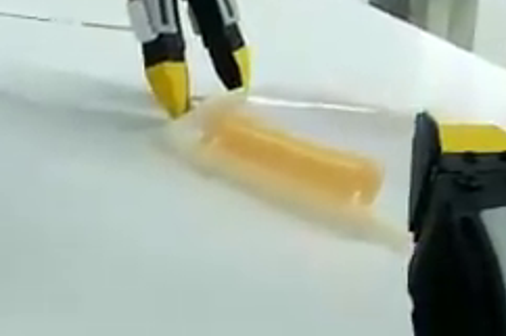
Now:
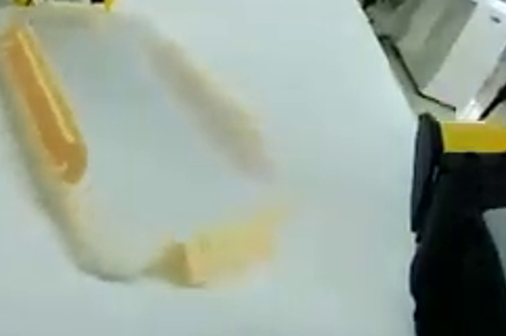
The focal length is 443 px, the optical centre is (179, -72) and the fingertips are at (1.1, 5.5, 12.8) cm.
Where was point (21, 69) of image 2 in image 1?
[260, 152]
